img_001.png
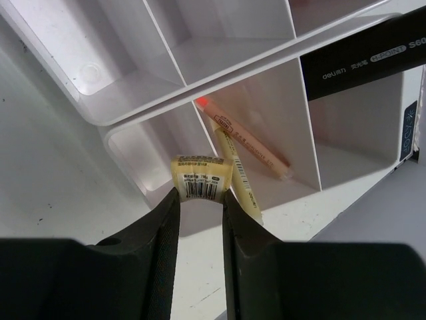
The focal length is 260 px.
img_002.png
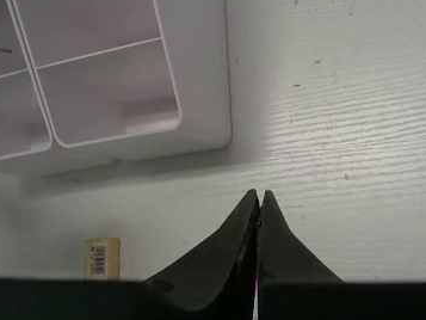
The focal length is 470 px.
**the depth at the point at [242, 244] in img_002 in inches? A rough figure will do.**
It's 4 in away.

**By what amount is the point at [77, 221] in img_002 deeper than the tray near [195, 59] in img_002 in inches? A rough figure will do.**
Looks like 4 in.

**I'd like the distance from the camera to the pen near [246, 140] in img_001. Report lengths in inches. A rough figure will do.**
It's about 7 in away.

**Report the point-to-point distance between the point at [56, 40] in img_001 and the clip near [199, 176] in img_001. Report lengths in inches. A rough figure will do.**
Looks like 5 in.

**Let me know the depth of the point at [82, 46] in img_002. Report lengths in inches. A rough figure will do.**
Looks like 14 in.

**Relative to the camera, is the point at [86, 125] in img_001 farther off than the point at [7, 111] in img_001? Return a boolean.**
True

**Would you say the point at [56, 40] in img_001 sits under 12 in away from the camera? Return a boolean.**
True

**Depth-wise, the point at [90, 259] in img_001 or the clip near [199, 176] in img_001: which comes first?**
The point at [90, 259] in img_001 is closest.

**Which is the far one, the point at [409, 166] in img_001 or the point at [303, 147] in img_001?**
The point at [409, 166] in img_001 is the farther one.

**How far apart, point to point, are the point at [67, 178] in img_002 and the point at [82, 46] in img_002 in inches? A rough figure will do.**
5 in

